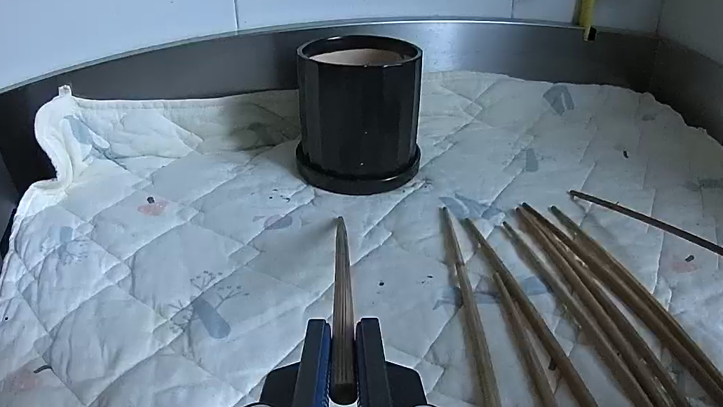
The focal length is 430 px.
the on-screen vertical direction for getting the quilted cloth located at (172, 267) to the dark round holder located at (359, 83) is up
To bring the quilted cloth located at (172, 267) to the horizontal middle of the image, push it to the right.
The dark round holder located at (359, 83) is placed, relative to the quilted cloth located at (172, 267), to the right in this shot.
